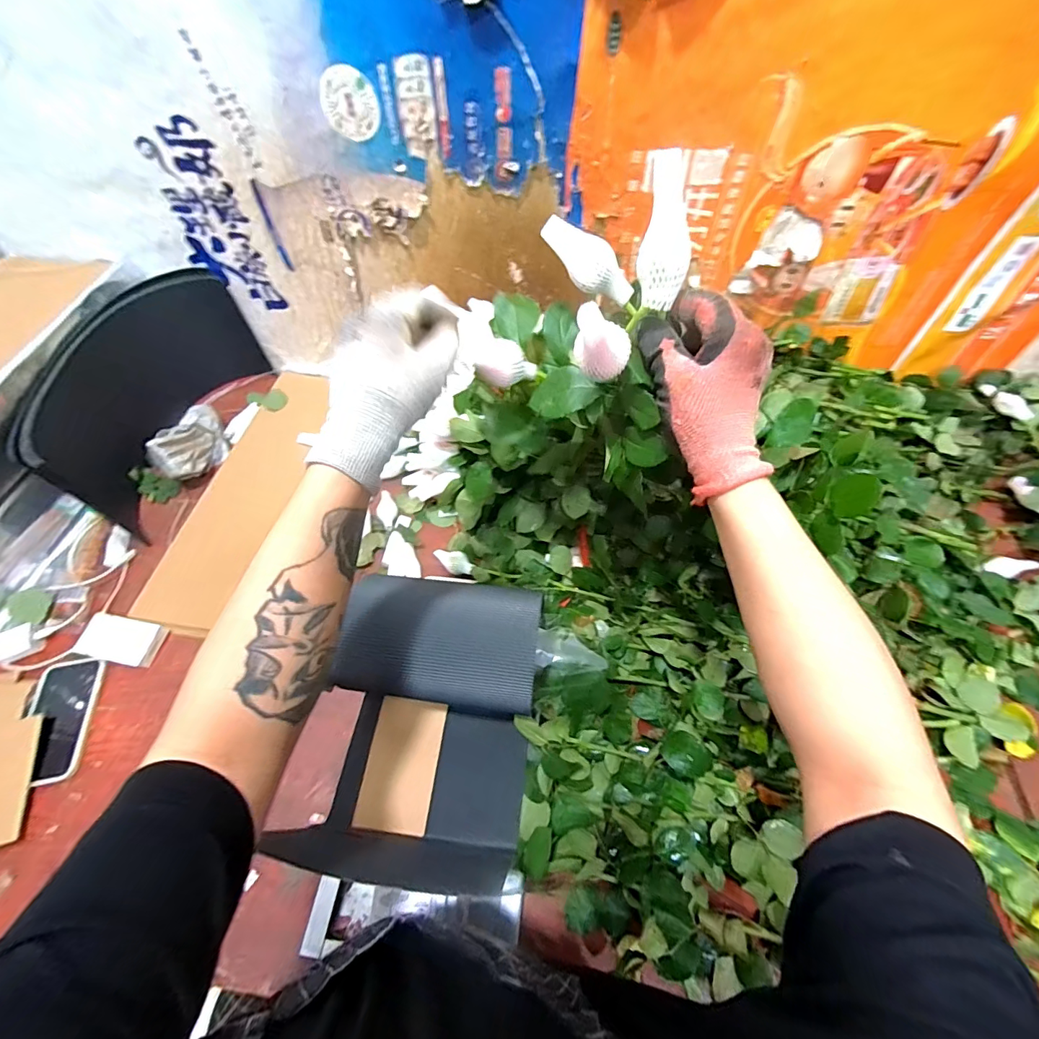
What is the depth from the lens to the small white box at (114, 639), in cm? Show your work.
Edges: (81, 633), (157, 650)
Physical span across the line of sight: about 11.0 cm
Apparent span = sqrt((157 - 81)^2 + (650 - 633)^2) = 78 px
Focal length: about 450 px
Depth = focal length * physical span / apparent span = 450 * 11.0 / 78 = 63.5 cm
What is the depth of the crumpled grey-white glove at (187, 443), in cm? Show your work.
Edges: (157, 473), (222, 423)
Physical span across the line of sight: about 14.5 cm
Apparent span = sqrt((222 - 157)^2 + (473 - 423)^2) = 82 px
Depth = focal length * physical span / apparent span = 450 * 14.5 / 82 = 79.6 cm
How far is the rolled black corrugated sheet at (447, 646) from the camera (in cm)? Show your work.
Edges: (340, 631), (536, 658)
Physical span across the line of sight: about 20.8 cm
Apparent span = sqrt((536 - 340)^2 + (658 - 631)^2) = 198 px
Depth = focal length * physical span / apparent span = 450 * 20.8 / 198 = 47.3 cm
